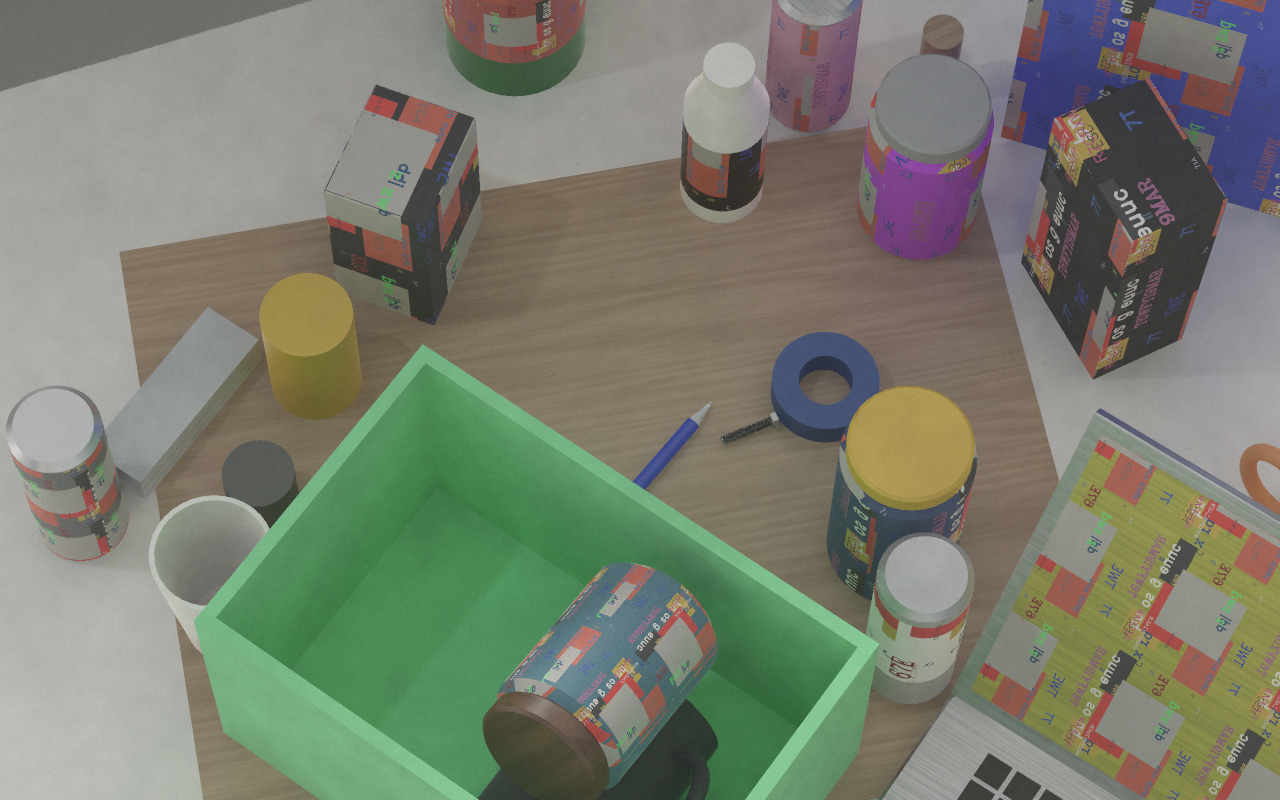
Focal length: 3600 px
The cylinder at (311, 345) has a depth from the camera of 6.7 feet.
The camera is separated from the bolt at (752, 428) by 7.0 feet.
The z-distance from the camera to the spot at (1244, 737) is 6.5 feet.
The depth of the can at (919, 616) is 6.4 feet.
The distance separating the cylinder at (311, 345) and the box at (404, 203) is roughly 0.3 feet.
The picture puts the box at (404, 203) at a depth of 6.7 feet.
